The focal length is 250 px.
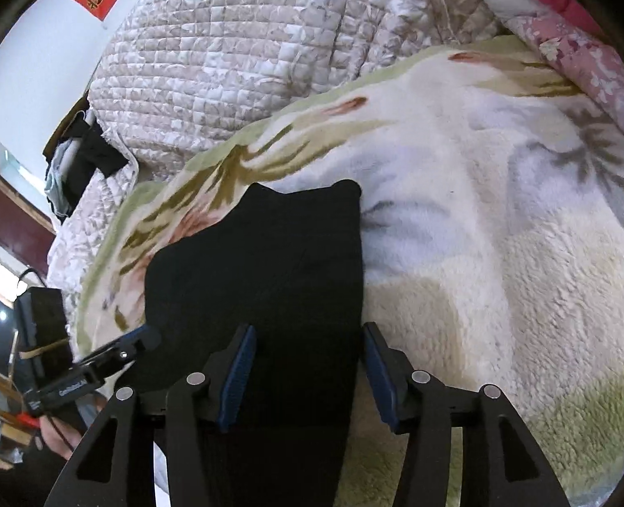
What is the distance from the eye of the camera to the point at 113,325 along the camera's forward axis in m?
0.30

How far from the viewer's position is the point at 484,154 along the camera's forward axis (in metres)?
0.13

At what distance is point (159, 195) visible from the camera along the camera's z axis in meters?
0.42

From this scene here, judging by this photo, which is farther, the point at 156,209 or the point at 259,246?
the point at 156,209

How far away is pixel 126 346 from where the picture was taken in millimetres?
147

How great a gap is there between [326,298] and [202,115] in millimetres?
488

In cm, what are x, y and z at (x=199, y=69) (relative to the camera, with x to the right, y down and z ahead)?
(-21.8, -37.0, 36.8)

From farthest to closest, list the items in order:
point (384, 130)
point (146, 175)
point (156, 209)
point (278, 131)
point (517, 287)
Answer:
point (146, 175), point (156, 209), point (278, 131), point (384, 130), point (517, 287)

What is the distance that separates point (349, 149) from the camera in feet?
0.68

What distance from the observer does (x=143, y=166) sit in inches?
21.26

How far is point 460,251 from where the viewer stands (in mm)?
115

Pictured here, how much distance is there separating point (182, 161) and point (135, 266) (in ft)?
0.98

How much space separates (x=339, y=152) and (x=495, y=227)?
0.15 meters

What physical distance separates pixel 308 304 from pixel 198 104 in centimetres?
49.2

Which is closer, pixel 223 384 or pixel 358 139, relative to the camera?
pixel 223 384

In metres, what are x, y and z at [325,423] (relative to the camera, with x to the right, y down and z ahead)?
(0.007, 0.076, 0.095)

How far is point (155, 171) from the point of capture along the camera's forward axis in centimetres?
56.9

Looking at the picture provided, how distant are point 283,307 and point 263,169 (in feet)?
0.69

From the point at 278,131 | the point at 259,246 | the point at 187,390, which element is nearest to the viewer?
the point at 187,390

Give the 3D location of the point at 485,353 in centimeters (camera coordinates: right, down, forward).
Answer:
(7.5, 4.2, 8.4)

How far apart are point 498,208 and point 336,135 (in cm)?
16.6

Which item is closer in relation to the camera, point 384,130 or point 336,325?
point 336,325

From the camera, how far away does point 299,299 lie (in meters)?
0.14
